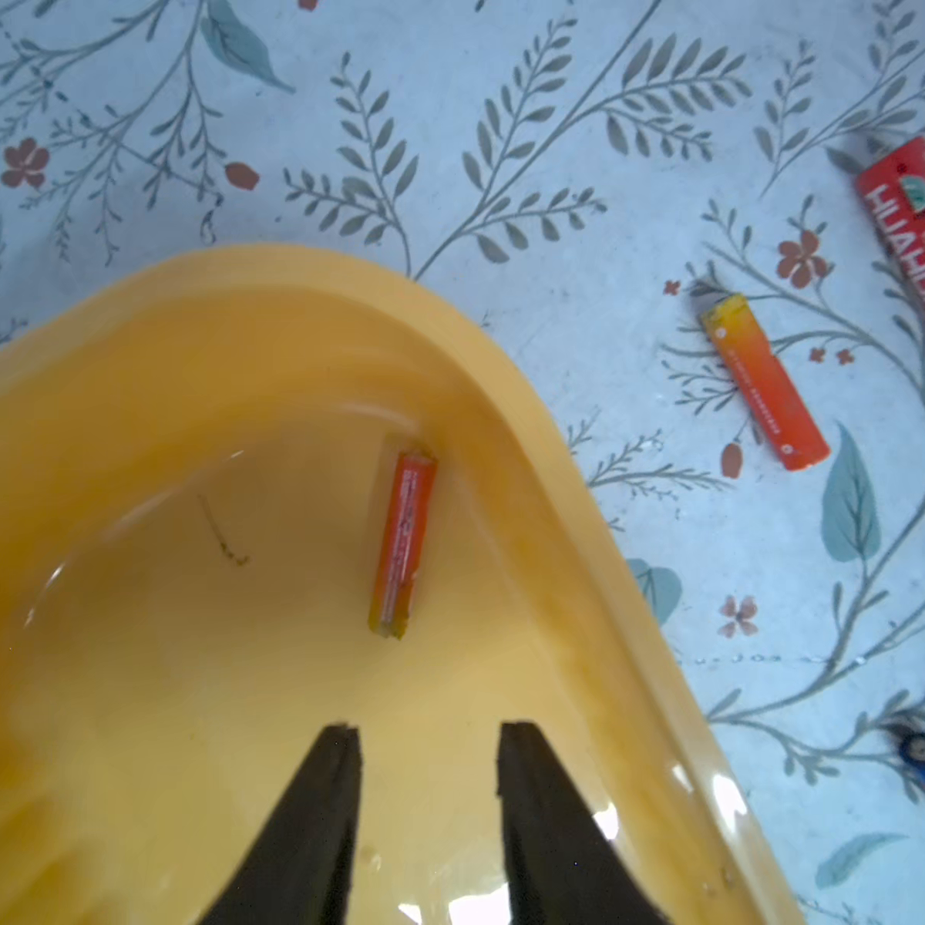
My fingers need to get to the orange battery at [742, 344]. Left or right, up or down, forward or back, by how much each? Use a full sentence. For the jaws to reach the orange battery at [742, 344], they need to travel 2.9 in to the right, 2.1 in up and 2.5 in forward.
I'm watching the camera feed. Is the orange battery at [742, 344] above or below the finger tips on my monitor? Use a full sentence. The orange battery at [742, 344] appears above the finger tips in the shot.
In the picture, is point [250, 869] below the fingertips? Yes.
